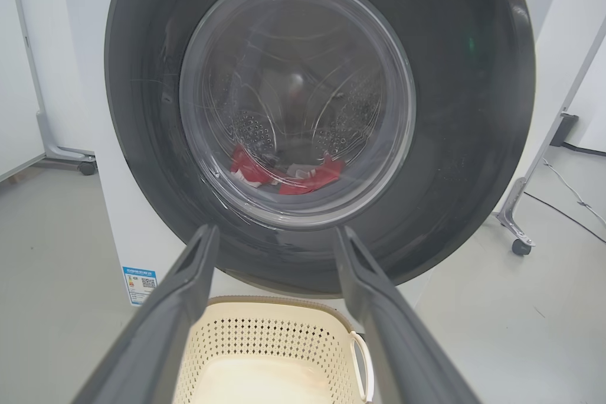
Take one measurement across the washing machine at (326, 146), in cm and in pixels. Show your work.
Real size ≈ 51.5 cm
Endpoints: (97, 146), (523, 146)
Size in pixels = 523 - 97 = 426 px
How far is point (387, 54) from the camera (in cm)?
36.0
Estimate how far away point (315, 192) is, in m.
0.462
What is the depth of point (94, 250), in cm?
72.3
